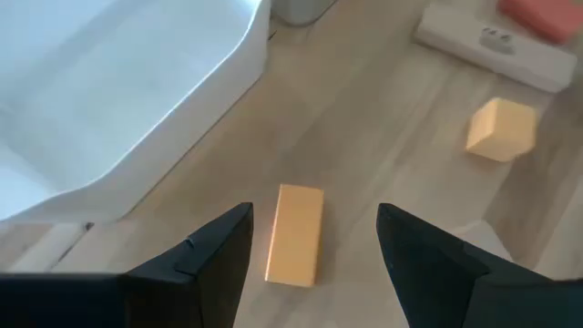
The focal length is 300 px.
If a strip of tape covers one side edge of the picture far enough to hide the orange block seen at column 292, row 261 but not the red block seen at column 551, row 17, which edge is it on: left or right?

left

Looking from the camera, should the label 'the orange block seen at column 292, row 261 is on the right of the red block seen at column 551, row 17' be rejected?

yes

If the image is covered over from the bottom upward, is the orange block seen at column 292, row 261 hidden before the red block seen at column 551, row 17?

yes

